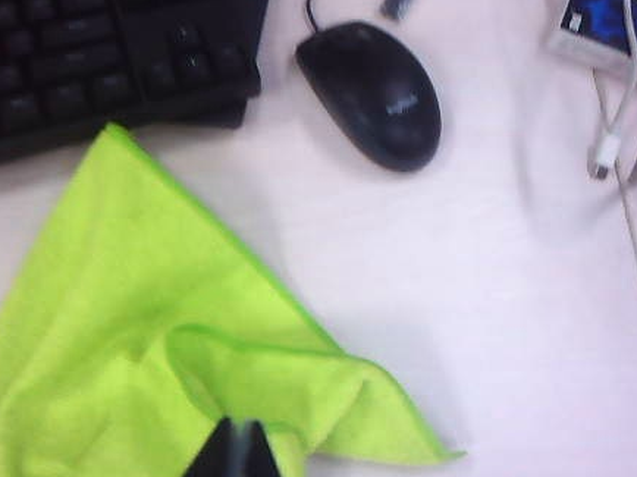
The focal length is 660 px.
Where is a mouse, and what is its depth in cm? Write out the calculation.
Location: (370, 93)
Edges: (331, 26), (427, 163)
Size in the image = sqrt((427 - 331)^2 + (163 - 26)^2) = 167 px
Physical size: about 10.5 cm
Distance = focal length * physical size / size in the image = 660 * 10.5 / 167 = 41.5 cm
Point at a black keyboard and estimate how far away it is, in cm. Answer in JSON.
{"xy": [13, 15], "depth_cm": 36.7}
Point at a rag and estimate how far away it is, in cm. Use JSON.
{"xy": [162, 350], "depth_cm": 30.5}
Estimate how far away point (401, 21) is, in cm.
45.1
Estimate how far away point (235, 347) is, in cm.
32.5
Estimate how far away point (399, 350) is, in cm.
35.0
